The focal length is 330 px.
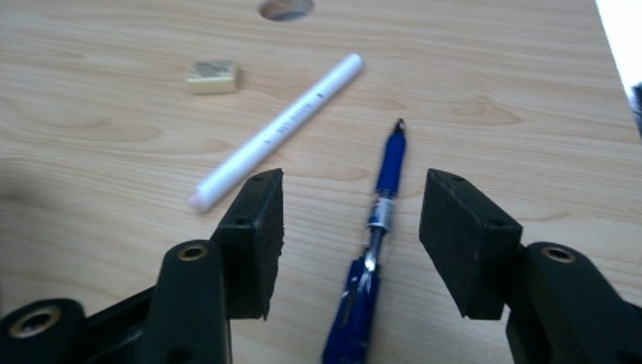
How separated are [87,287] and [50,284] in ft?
0.06

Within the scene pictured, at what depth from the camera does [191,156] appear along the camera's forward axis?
7.71 inches

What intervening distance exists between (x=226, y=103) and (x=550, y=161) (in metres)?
0.20

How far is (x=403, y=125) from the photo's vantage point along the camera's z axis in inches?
7.62

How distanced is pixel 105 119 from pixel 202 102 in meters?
0.07

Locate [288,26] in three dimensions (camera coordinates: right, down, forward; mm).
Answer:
(-27, -129, 274)

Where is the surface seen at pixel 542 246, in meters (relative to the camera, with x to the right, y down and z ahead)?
(0.047, 0.014, 0.070)

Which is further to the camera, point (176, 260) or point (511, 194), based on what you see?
point (511, 194)

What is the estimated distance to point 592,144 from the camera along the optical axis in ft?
0.60

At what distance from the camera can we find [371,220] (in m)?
0.15

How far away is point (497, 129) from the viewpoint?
193mm

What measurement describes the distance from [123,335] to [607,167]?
0.728 ft

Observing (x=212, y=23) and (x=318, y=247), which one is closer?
(x=318, y=247)

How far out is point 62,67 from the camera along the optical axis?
261 mm

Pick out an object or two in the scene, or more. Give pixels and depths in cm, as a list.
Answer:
- slim white marker (276, 131): 18.8 cm
- blue pen (374, 254): 14.4 cm

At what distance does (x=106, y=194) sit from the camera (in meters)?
0.18

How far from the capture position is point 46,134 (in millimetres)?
216

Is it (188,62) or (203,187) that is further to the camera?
(188,62)
